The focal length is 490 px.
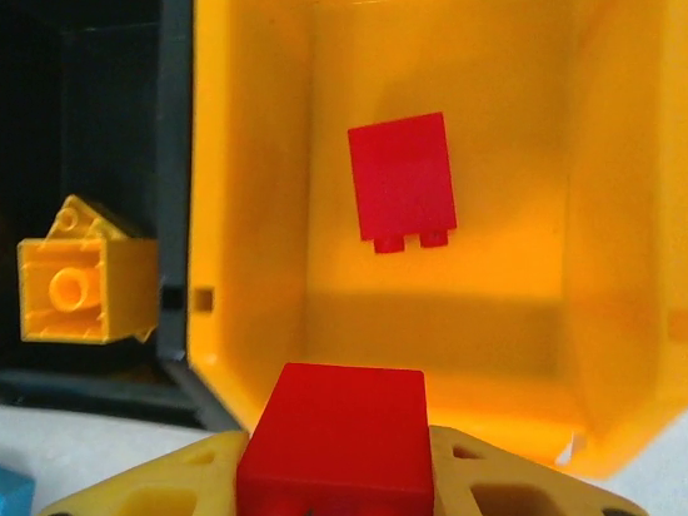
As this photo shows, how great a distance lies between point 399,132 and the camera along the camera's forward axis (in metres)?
0.161

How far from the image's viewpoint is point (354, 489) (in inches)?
2.52

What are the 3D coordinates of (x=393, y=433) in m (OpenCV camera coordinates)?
(0.008, 0.027, 0.076)

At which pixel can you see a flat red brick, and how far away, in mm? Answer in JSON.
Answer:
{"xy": [404, 180], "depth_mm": 161}

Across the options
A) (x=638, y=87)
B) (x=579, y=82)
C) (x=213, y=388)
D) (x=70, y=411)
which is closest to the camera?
(x=638, y=87)

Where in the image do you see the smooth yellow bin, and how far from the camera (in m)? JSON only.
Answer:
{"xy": [633, 223], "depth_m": 0.124}

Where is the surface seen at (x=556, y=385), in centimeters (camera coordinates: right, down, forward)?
(7.6, 4.6, 17.7)

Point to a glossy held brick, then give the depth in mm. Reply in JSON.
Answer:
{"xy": [334, 423], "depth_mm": 78}

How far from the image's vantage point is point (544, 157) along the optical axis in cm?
18.3

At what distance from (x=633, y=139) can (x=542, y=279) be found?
69 mm

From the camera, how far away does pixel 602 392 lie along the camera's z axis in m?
0.140

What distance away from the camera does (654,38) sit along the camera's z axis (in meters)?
0.116

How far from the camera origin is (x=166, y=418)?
0.595ft

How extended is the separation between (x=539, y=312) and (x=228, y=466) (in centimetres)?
14.3

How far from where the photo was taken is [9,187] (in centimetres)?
19.8

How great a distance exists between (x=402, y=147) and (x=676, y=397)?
3.96 inches

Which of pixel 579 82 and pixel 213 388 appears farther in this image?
pixel 579 82

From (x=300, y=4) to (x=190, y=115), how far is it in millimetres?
82

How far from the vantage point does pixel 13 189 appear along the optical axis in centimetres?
20.0

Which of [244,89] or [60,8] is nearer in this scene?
[244,89]
